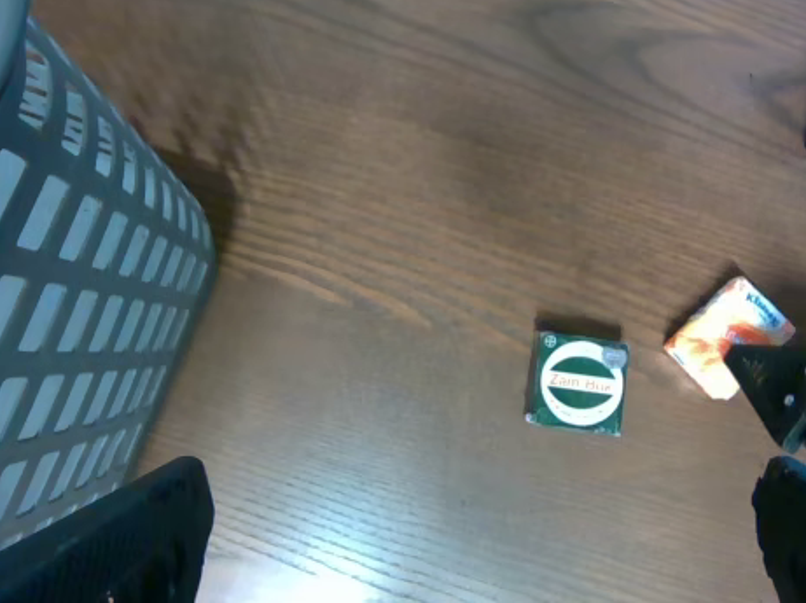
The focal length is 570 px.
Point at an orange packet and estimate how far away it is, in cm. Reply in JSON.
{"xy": [740, 317], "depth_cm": 39.4}
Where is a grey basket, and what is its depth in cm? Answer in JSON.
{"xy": [63, 243], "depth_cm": 20.6}
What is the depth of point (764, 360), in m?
0.348
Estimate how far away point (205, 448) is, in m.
0.389
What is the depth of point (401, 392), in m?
0.402
